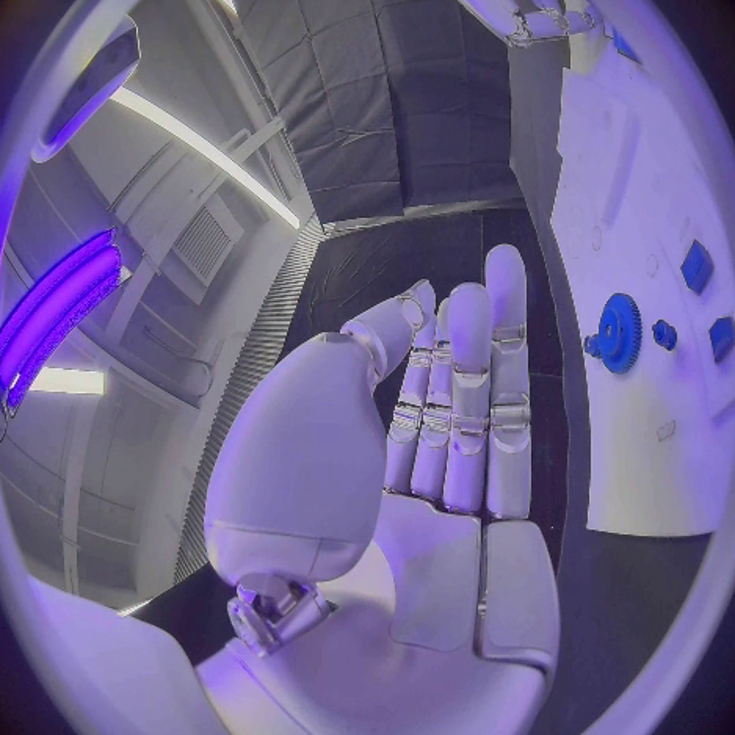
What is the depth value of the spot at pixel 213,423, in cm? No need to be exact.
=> 117 cm
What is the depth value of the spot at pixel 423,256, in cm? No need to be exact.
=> 100 cm
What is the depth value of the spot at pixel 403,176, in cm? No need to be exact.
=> 102 cm
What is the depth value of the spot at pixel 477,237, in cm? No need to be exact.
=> 92 cm
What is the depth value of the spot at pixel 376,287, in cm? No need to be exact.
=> 103 cm
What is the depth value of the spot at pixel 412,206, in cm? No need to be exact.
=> 114 cm
